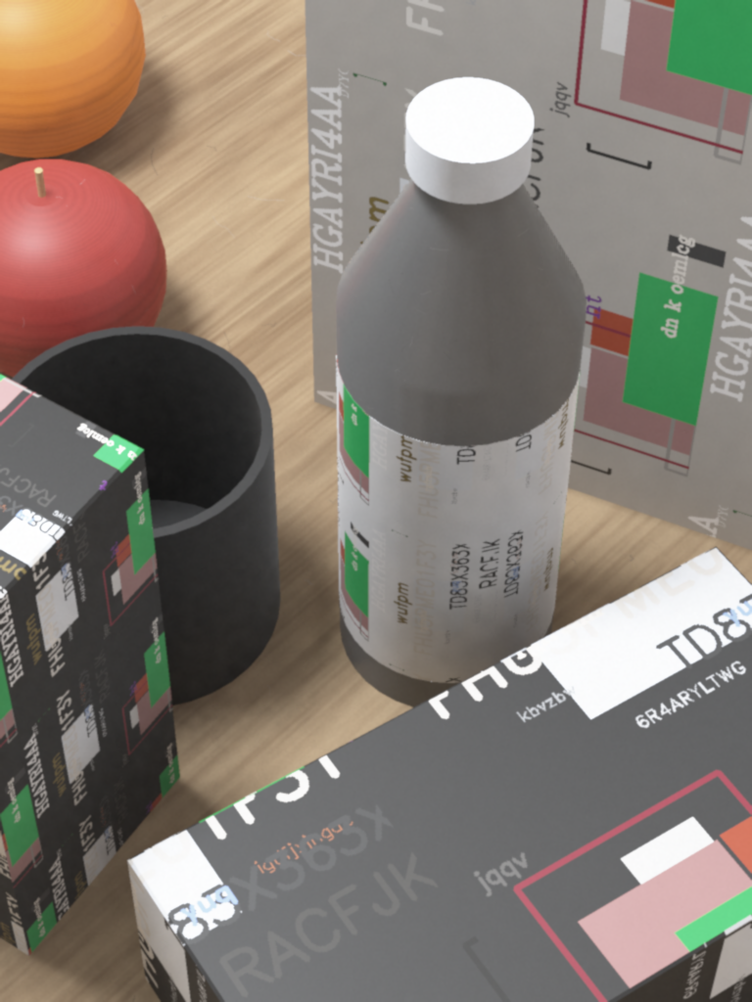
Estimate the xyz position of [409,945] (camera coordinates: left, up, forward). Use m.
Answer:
(-0.008, -0.107, 0.554)

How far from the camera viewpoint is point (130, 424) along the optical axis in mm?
690

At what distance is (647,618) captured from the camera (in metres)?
0.617

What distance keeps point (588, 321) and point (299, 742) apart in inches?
5.85

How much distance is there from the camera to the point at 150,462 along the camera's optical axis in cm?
70.5

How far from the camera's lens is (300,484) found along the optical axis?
0.728m

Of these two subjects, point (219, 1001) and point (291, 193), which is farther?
point (291, 193)

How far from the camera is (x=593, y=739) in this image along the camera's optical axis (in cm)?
59.2

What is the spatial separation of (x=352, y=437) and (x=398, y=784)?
0.092 meters

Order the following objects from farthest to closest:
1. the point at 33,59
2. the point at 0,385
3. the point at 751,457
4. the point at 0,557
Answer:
the point at 33,59 → the point at 751,457 → the point at 0,385 → the point at 0,557

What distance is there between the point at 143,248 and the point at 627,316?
0.161 metres

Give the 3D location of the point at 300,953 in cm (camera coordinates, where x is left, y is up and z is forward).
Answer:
(1.8, -10.9, 55.3)

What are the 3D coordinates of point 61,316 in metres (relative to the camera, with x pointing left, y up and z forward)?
(0.097, 0.057, 0.709)

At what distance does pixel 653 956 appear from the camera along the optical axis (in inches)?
21.76

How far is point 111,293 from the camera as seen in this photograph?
713 mm

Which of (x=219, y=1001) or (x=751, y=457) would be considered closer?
(x=219, y=1001)

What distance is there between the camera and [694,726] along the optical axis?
59.5 centimetres

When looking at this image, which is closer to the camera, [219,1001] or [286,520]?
[219,1001]

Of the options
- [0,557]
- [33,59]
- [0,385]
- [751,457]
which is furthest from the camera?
[33,59]

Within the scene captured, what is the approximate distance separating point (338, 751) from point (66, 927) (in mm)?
99

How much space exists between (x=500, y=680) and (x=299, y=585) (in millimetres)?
116

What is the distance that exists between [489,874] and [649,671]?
2.98 inches

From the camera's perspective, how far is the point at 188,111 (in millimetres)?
841
